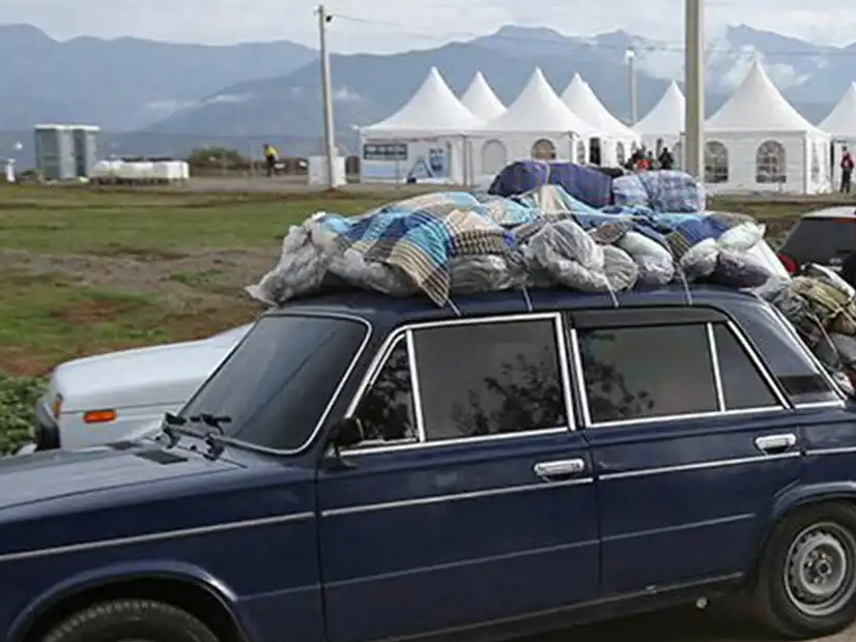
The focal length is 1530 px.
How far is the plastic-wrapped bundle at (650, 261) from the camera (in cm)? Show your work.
Edges: (632, 230), (665, 285)
Real span: about 27.9 cm
Span in the image = sqrt((665 - 632)^2 + (285 - 230)^2) = 64 px
Depth = focal length * real span / span in the image = 1530 * 27.9 / 64 = 667.0 cm
